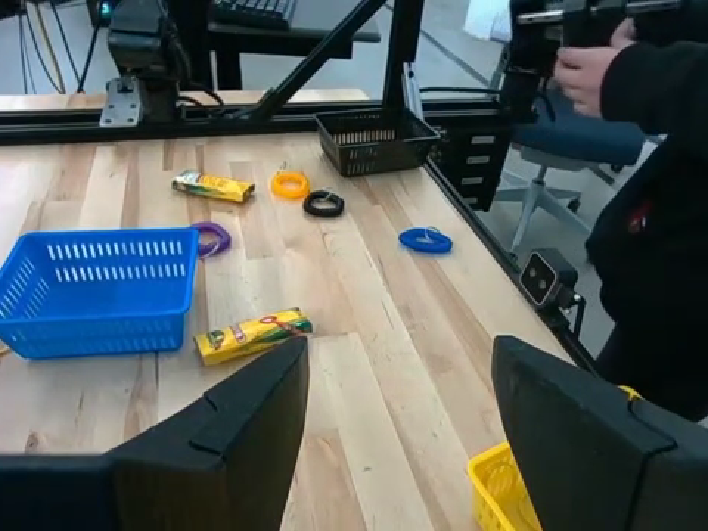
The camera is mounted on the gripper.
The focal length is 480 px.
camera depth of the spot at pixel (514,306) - 0.486 m
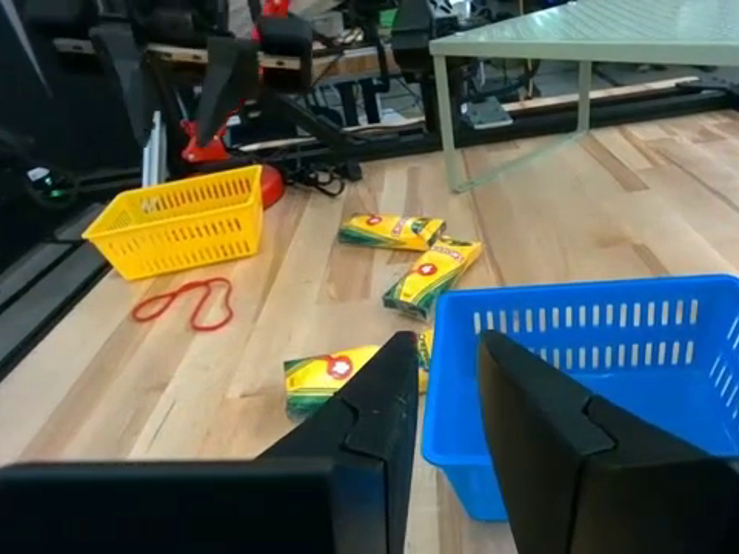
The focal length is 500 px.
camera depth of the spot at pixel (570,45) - 0.339 m
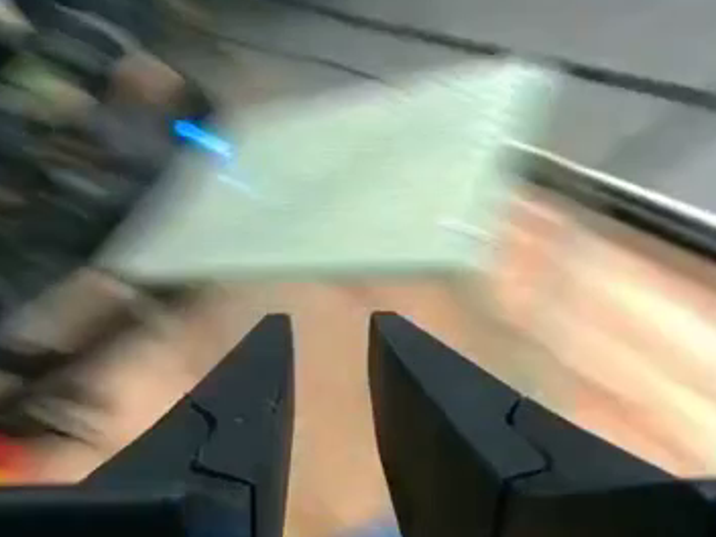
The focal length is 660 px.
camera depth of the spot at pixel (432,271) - 0.393 m
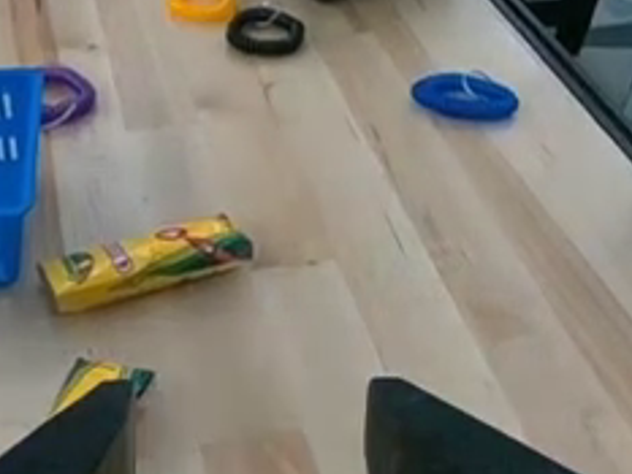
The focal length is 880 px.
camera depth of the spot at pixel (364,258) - 0.439 m
